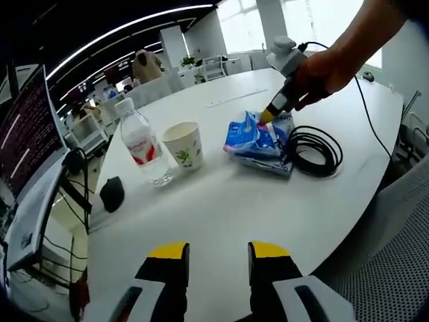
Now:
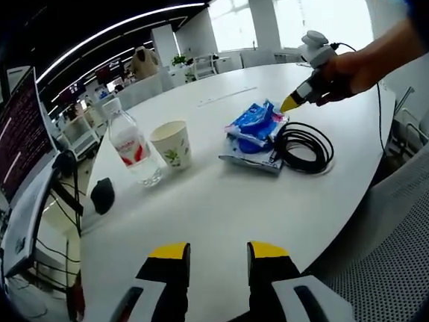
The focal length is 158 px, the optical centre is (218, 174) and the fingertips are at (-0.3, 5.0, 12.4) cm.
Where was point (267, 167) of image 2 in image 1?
[278, 169]
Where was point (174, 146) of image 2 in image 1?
[186, 146]
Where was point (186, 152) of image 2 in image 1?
[197, 153]
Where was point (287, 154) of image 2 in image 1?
[297, 157]
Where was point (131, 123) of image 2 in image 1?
[144, 123]
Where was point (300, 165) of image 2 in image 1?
[309, 168]
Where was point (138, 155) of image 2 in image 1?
[150, 155]
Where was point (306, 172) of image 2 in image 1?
[315, 176]
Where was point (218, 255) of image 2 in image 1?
[225, 255]
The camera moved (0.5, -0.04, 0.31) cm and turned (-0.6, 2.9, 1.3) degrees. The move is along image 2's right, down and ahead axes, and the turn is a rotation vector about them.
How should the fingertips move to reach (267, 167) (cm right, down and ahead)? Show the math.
Same point in image 1: (278, 169)
Lens distortion: small
Corrected for the turn = (278, 169) rotated by (0.6, -2.9, -1.3) degrees = (269, 166)
Parallax in x = 269 - 267 = 2 px, too small to triangulate
Depth ~ 24.3 cm
Right of the camera ~ 7.8 cm
Down from the camera ~ -1.1 cm
From the fingertips = (right, down, depth) - fingertips = (7.8, -1.1, 24.3) - (-0.3, 5.0, 12.4) = (8.1, -6.1, 11.9) cm
Would closing now pinch that exact spot? no
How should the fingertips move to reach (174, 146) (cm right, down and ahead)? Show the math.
Same point in image 1: (186, 146)
Lens distortion: small
Corrected for the turn = (186, 146) rotated by (0.6, -2.9, -1.3) degrees = (177, 145)
Parallax in x = 177 - 174 = 3 px, too small to triangulate
Depth ~ 26.0 cm
Right of the camera ~ -7.5 cm
Down from the camera ~ -4.8 cm
From the fingertips = (right, down, depth) - fingertips = (-7.5, -4.8, 26.0) - (-0.3, 5.0, 12.4) = (-7.2, -9.8, 13.6) cm
Would closing now pinch that exact spot? no
